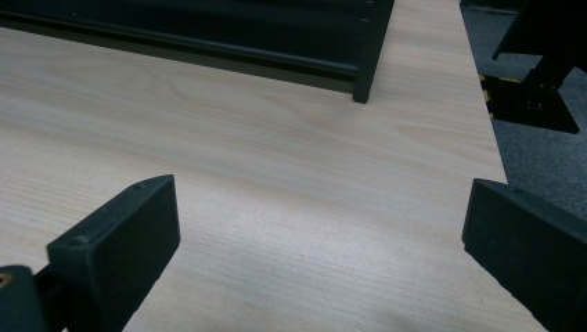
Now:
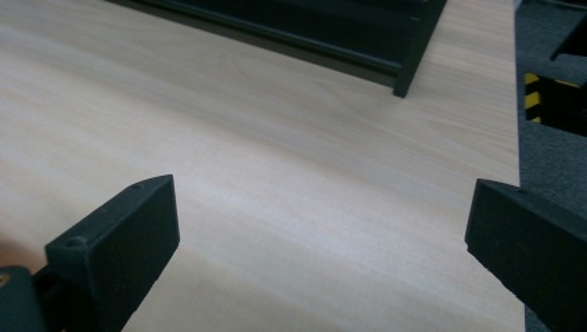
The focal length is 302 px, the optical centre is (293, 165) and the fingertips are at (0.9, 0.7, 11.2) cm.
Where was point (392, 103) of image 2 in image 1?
[354, 110]
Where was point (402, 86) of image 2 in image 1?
[362, 91]
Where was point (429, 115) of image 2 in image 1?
[399, 117]
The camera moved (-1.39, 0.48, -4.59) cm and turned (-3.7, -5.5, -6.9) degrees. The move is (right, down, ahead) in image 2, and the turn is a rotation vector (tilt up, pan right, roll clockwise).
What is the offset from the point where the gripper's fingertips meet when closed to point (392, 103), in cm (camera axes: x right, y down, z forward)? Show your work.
Same point in image 1: (354, 110)
Lens distortion: small
Corrected for the turn = (354, 110) rotated by (3.7, 5.5, 6.9) degrees = (394, 98)
Parallax in y = 98 − 103 = -5 px, too small to triangulate
Estimated depth ≈ 32.7 cm
Right of the camera = (x − centre x) × depth ÷ focal length = (392 − 293) × 32.7 ÷ 302 = 10.7 cm
Down from the camera = (y − centre y) × depth ÷ focal length = (103 − 165) × 32.7 ÷ 302 = -6.7 cm
Offset = (right, down, depth) − fingertips = (10.7, -6.7, 32.7) − (0.9, 0.7, 11.2) = (9.8, -7.4, 21.5) cm
Between the fingers? no
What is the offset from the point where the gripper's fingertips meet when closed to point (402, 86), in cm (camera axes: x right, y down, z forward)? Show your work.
Same point in image 1: (362, 91)
Lens distortion: small
Corrected for the turn = (362, 91) rotated by (3.7, 5.5, 6.9) degrees = (405, 79)
Parallax in y = 79 − 86 = -7 px, too small to triangulate
Estimated depth ≈ 32.7 cm
Right of the camera = (x − centre x) × depth ÷ focal length = (402 − 293) × 32.7 ÷ 302 = 11.8 cm
Down from the camera = (y − centre y) × depth ÷ focal length = (86 − 165) × 32.7 ÷ 302 = -8.6 cm
Offset = (right, down, depth) − fingertips = (11.8, -8.6, 32.7) − (0.9, 0.7, 11.2) = (10.9, -9.3, 21.5) cm
Between the fingers? no
